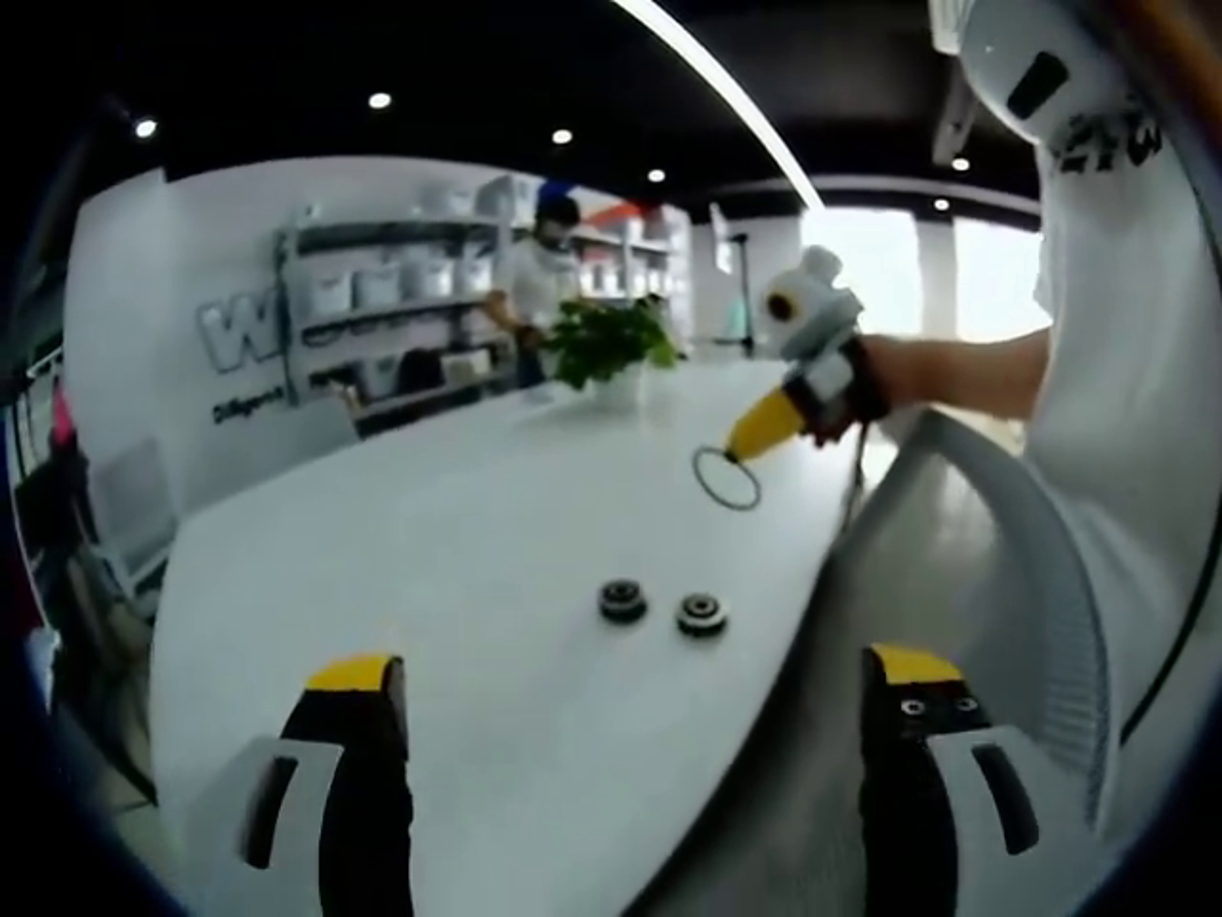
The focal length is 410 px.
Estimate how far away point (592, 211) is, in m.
3.595
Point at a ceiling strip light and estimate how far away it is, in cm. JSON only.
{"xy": [770, 138], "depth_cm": 232.2}
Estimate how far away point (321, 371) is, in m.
2.040
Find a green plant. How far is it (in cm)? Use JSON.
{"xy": [596, 342], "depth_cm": 97.0}
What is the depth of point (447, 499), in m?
0.606
